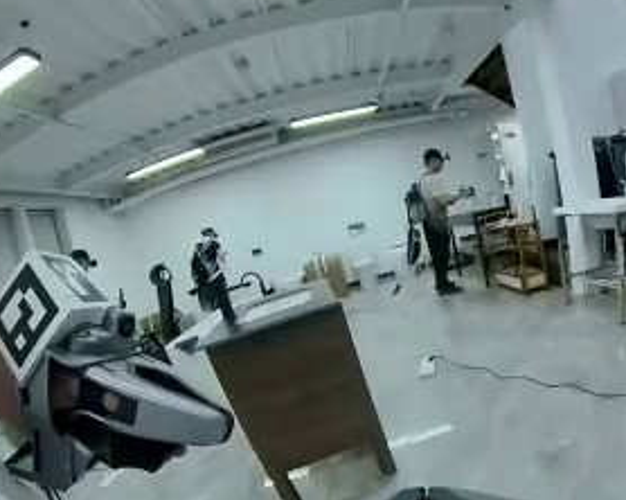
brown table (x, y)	(x=305, y=386)
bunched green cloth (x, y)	bunched green cloth not visible
